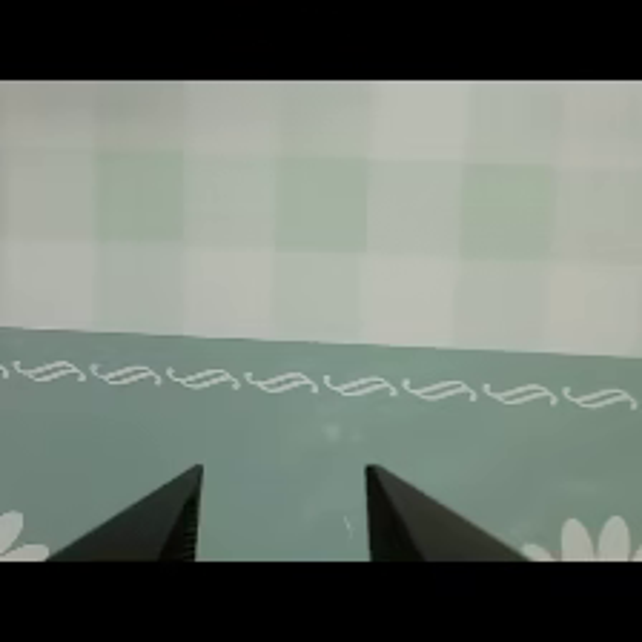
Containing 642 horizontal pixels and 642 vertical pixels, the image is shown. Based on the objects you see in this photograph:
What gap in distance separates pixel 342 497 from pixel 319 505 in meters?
0.012

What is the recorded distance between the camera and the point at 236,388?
0.311 m

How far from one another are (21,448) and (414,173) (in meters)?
0.226

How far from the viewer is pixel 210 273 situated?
30.5 centimetres

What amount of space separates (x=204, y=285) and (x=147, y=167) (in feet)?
0.194

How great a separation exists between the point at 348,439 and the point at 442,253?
0.318ft

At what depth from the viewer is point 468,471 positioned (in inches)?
12.22

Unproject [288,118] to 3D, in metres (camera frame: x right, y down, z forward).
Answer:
(0.004, -0.107, 0.295)

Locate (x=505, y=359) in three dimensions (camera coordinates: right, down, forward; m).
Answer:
(0.105, 0.001, 0.304)

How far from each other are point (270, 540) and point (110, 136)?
0.204 m

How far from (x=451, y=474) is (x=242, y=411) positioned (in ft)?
0.339

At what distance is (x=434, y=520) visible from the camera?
0.151 metres

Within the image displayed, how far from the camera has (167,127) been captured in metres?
0.297

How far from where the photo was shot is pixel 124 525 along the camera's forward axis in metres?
0.148

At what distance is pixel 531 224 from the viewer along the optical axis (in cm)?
29.7

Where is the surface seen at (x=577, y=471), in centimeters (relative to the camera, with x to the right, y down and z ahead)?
(14.1, 5.4, 31.0)

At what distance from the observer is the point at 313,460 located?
1.028 feet

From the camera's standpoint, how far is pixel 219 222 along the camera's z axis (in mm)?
302
